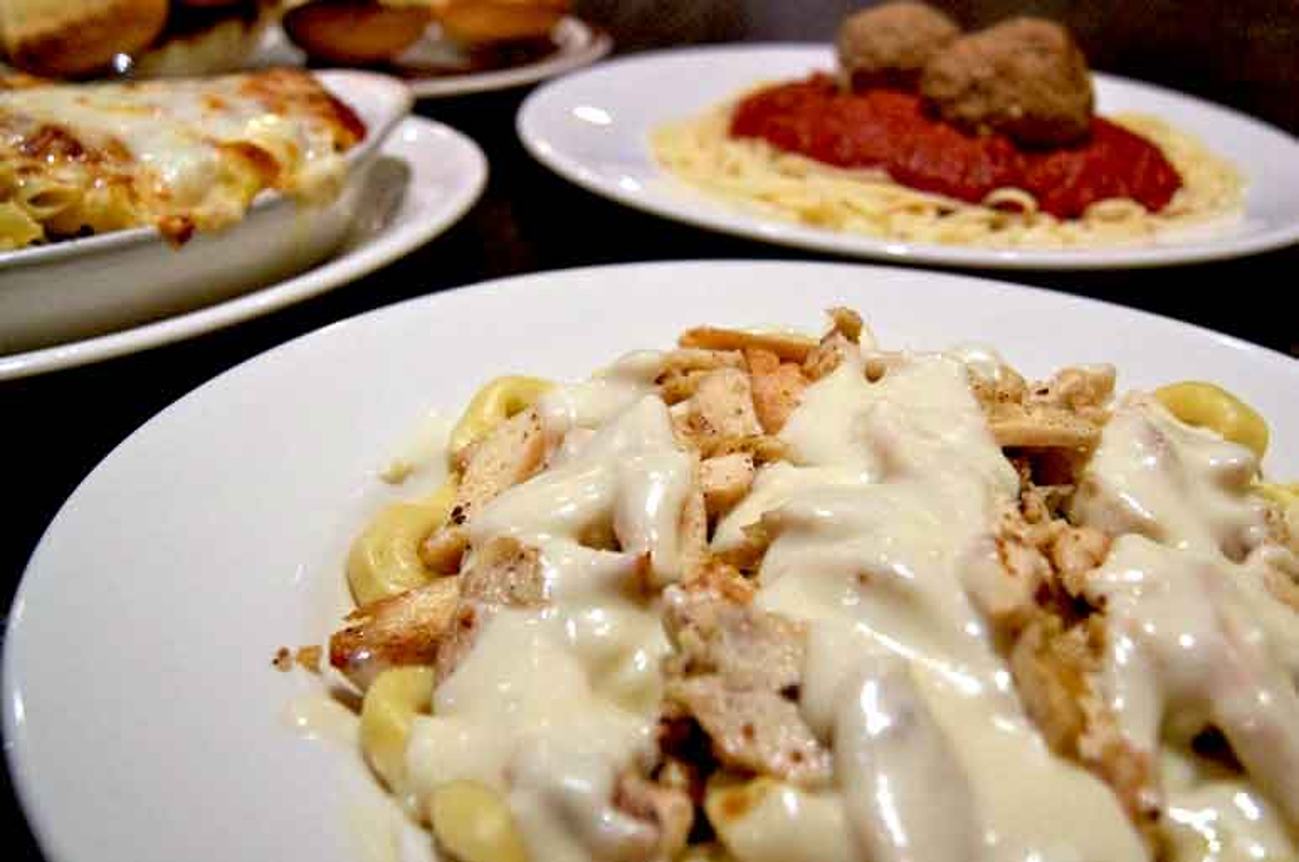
Question: What length does the pasta at (x=933, y=212) have (millimeters)? Reply in plain English.
Answer: Judging from the image, the pasta at (x=933, y=212) is about 203 mm long.

Question: How long does the meatball at (x=1014, y=83) measure from end to end (millimeters)? Reply in plain English.
Answer: In real life, the meatball at (x=1014, y=83) is about 59 mm long.

Question: What's the as-the-crow-flies distance from the meatball at (x=1014, y=83) to the white plate at (x=446, y=52) (millimeters)? Reply in plain English.
Answer: Measured in 3D, the distance from the meatball at (x=1014, y=83) to the white plate at (x=446, y=52) is 274 mm.

Question: Give me the longest visible dimension of the red marinara sauce at (x=953, y=148). Give it in millimeters. Reply in plain English.
Answer: A ruler laid along the red marinara sauce at (x=953, y=148) would read about 160 mm.

Question: Could you figure out which of the white plate at (x=446, y=52) and the red marinara sauce at (x=953, y=148) is farther away? Reply in plain English.
Answer: Comparing how far the white plate at (x=446, y=52) and the red marinara sauce at (x=953, y=148) are from the camera, the farther is the white plate.

Question: For this image, determine the depth of the pasta at (x=933, y=212). Give it in millimeters. Reply in plain English.
Answer: The depth at the pasta at (x=933, y=212) is 658 mm.

